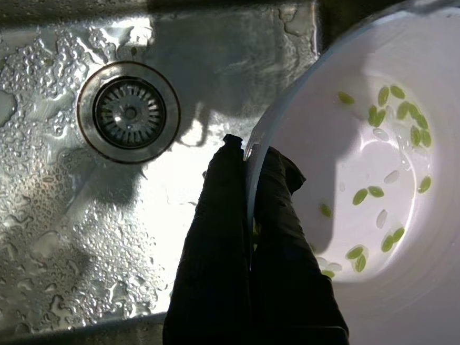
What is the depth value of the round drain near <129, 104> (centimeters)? 38.3 centimeters.
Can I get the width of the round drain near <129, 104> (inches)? 4.4 inches.
